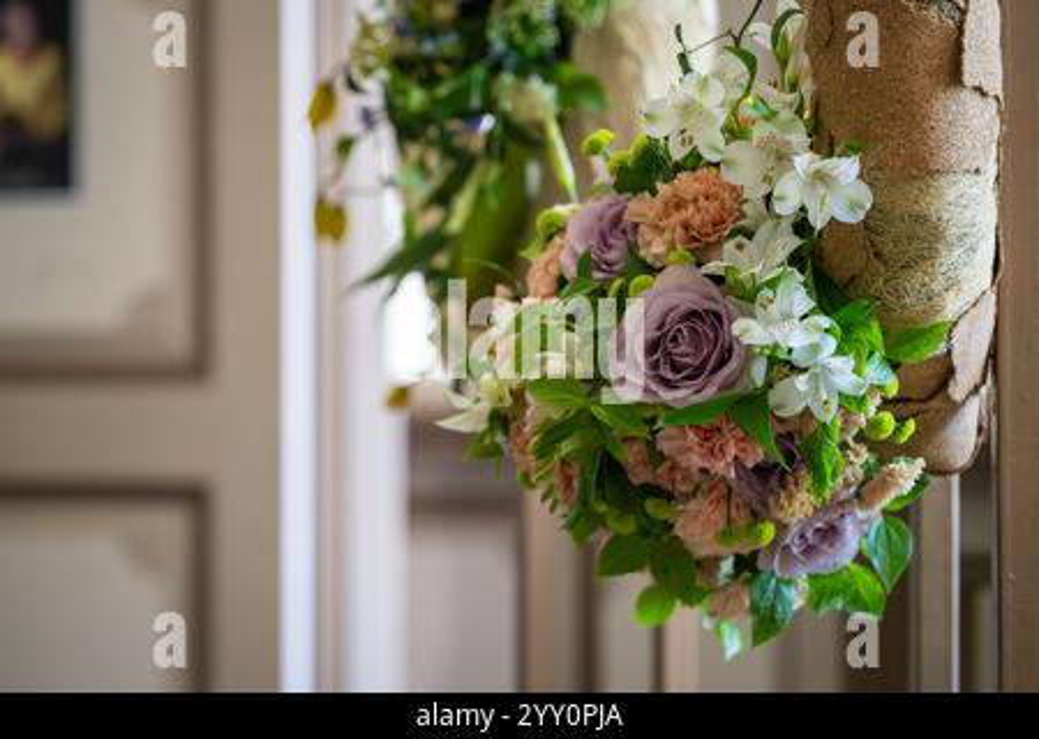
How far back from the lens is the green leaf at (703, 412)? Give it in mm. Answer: ~905 mm
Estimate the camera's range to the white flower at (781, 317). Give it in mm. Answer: ~893 mm
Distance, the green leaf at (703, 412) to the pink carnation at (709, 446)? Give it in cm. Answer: ~3.2 cm
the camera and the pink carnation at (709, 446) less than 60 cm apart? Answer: no
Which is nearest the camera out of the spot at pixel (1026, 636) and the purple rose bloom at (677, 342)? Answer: the purple rose bloom at (677, 342)
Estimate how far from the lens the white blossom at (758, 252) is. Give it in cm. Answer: ~92.0 cm
